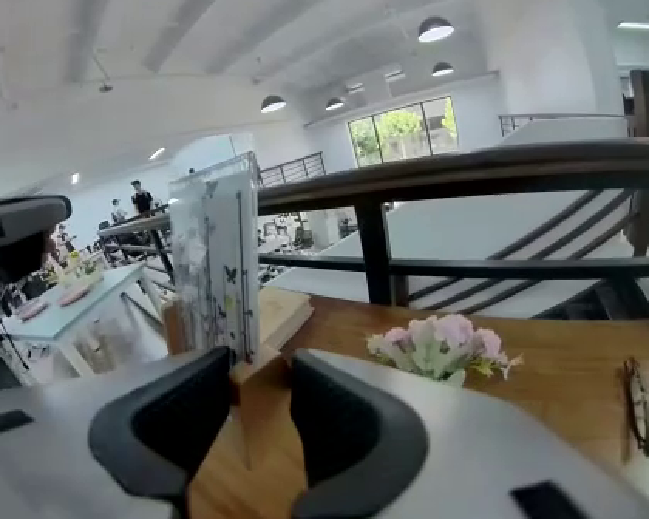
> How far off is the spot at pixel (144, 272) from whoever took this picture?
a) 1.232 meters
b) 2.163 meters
a)
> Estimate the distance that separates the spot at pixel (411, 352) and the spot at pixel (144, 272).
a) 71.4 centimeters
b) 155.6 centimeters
b)
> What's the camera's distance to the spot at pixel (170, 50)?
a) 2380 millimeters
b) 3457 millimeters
a)
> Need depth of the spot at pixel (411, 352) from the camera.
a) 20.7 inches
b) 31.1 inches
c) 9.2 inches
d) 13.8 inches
d)
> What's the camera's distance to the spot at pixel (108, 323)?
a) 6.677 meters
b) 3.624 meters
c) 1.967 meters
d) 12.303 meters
c)
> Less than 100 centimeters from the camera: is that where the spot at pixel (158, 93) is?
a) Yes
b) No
b)
